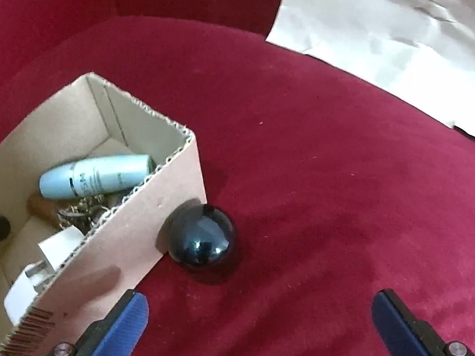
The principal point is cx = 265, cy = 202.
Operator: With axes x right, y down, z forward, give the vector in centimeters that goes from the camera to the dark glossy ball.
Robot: (-3.0, 1.0, 13.0)
